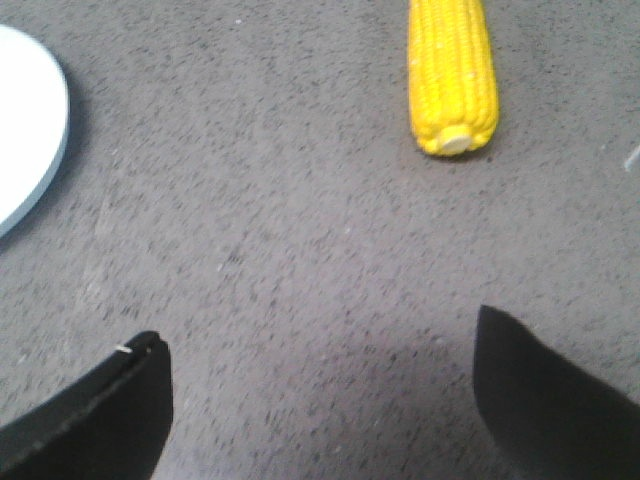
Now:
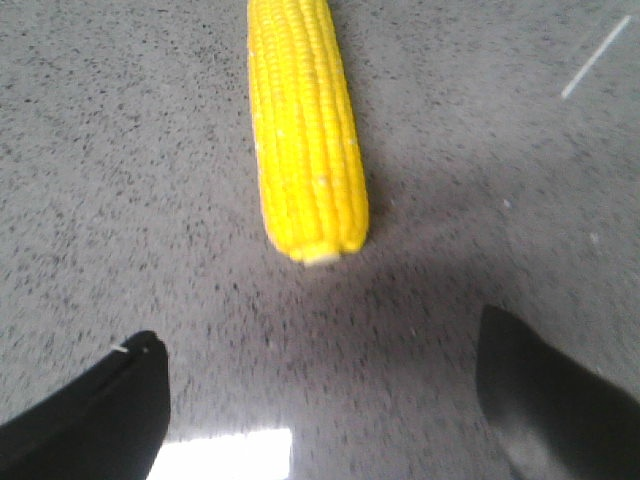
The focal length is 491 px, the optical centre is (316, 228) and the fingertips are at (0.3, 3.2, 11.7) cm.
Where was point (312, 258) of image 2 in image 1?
[450, 139]
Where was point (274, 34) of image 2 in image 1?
out of view
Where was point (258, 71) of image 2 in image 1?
[422, 12]
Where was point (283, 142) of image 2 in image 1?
[440, 51]
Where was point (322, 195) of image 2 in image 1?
[469, 84]
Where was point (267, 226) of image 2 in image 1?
[415, 115]
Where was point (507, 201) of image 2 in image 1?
[603, 145]
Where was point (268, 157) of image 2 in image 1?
[424, 64]
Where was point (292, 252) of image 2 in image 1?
[428, 143]
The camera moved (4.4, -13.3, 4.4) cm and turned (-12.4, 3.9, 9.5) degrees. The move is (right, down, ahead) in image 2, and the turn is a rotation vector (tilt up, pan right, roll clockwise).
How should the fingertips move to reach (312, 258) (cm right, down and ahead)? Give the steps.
Same point in image 1: (450, 139)
Lens distortion: small
Corrected for the turn = (450, 139) rotated by (12.4, -3.9, -9.5) degrees = (396, 6)
Shift in y = 6 - 258 = -252 px
Pixels from centre = 6 - 228 = -222 px
Depth = (focal length * move down - pixels from centre * move ahead) / shift = (491 * (-13.3) - (-222) * 4.4) / (-252) = (-6530.3 - (-976.8)) / (-252) = -5553.5 / (-252) = 22.0 cm
Right of the camera = (x - centre x) * depth / focal length = (312 - 316) * 22.0 / 491 = -0.2 cm
Down from the camera = (y - centre y) * depth / focal length = (258 - 228) * 22.0 / 491 = 1.3 cm
From the fingertips = (right, down, depth) - fingertips = (-0.2, 1.3, 22.0) - (0.3, 3.2, 11.7) = (-0.5, -1.9, 10.3) cm
Would the fingertips close on that exact spot? no
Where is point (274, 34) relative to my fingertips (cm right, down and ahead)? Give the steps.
Same point in image 1: out of view, so can't triangulate
Estimated depth ≈ 23.7 cm
Right of the camera = (x - centre x) * depth / focal length = (274 - 316) * 23.7 / 491 = -2.0 cm
Down from the camera = (y - centre y) * depth / focal length = (34 - 228) * 23.7 / 491 = -9.4 cm
From the fingertips = (right, down, depth) - fingertips = (-2.0, -9.4, 23.7) - (0.3, 3.2, 11.7) = (-2.3, -12.6, 12.0) cm
Would the fingertips close on that exact spot? no
